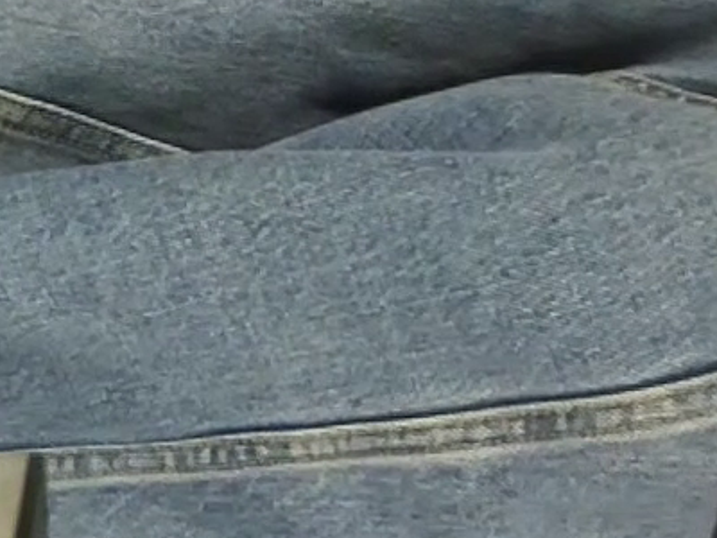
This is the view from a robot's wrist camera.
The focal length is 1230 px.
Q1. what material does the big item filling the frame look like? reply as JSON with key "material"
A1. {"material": "denim"}

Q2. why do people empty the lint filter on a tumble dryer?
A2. Built-up lint blocks airflow, which slows drying and can become a fire risk.

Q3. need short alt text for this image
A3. Close-up of faded blue-grey denim with folds and stitched seams.

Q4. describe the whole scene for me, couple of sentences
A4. Faded blue-grey denim fills nearly the whole view, with a darker, shadowed fold along the top. A pale, worn-looking seam runs across the lower part, and more seam shows at the upper left and upper right. A small beige patch with a dark edge is visible in the bottom left corner.

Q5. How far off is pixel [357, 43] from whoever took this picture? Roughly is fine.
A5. Roughly 379 mm.

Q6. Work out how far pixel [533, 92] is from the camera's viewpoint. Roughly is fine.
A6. Roughly 361 mm.

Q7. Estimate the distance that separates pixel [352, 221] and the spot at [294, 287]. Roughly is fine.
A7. Roughly 25 mm.

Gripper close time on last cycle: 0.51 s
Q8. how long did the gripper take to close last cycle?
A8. The gripper took 0.51 s to close on the last cycle.

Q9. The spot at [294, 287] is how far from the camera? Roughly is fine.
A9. Roughly 341 mm.

